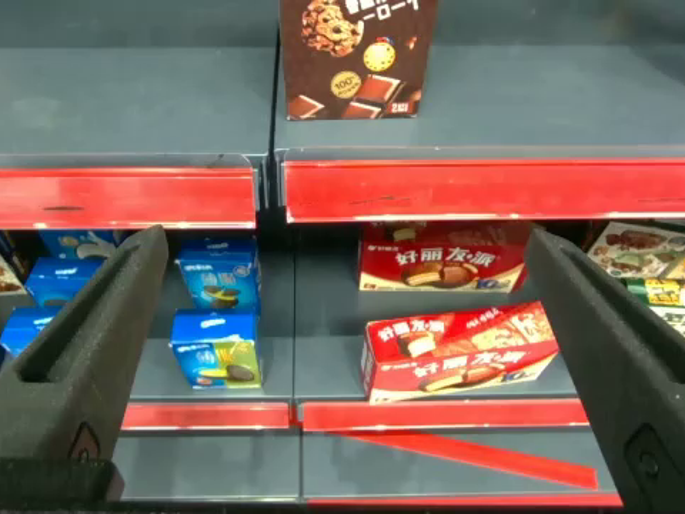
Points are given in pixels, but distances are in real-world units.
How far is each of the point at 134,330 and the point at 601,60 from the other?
437 millimetres

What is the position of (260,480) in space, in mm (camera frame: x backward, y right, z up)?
(-746, -132, -359)

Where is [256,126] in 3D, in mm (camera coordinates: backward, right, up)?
(-327, -61, 92)

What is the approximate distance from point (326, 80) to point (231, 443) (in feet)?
2.157

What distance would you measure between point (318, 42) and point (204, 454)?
695 mm

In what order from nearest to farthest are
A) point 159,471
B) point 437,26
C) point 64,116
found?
1. point 64,116
2. point 437,26
3. point 159,471

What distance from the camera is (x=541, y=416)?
2.126ft

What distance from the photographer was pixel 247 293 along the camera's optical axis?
607 millimetres

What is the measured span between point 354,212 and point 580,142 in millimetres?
162

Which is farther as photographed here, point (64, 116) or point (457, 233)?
point (457, 233)

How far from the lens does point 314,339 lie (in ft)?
2.194

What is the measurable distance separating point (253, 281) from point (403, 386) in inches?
8.99

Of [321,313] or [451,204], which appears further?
[321,313]

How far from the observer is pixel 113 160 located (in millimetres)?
298

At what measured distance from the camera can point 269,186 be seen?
0.314 m

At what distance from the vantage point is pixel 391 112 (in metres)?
0.337

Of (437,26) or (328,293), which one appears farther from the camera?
(328,293)

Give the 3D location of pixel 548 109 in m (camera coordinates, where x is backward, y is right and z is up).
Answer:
(-0.353, 0.152, 0.109)

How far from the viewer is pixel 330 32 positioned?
286 mm

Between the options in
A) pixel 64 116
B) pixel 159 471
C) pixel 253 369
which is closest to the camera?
pixel 64 116

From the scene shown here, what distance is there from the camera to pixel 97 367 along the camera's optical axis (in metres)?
0.082

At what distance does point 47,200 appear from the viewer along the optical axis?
298 mm

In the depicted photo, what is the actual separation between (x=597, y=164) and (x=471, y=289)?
16.43 inches
